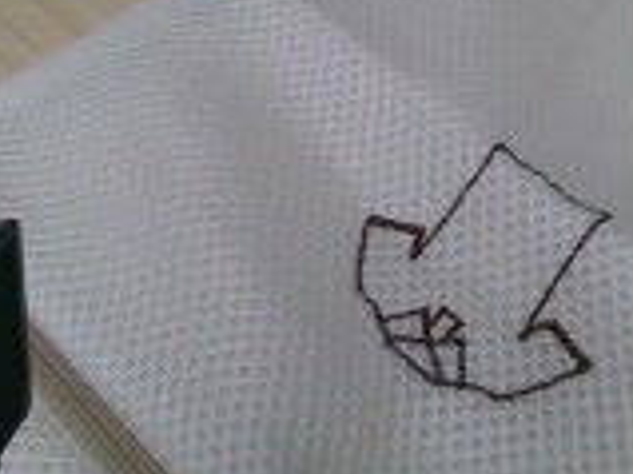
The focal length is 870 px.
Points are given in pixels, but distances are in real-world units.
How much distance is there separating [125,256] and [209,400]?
4.6 centimetres

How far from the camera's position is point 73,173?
237mm

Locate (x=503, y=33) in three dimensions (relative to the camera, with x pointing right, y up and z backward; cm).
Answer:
(5.9, 6.4, -27.1)

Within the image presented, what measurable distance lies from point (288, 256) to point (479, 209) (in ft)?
0.164

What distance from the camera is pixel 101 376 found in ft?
0.657

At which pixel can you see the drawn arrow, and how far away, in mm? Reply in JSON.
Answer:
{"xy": [475, 288], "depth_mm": 211}

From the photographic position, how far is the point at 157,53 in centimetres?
26.3

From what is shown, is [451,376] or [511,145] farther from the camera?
[511,145]

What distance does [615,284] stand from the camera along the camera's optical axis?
0.204m

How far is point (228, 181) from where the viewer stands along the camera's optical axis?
234mm

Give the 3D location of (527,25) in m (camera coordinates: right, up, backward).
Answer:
(0.067, 0.067, -0.273)

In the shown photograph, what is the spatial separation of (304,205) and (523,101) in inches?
2.96

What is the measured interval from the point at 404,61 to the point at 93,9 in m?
0.103

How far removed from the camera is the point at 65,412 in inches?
7.64

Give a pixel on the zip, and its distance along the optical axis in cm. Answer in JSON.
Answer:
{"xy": [129, 468], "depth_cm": 18.5}

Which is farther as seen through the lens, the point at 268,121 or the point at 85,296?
the point at 268,121

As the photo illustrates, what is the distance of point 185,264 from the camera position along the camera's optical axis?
21.8 cm

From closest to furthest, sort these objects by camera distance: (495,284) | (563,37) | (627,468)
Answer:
1. (627,468)
2. (495,284)
3. (563,37)

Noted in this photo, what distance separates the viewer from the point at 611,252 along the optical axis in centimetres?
20.8
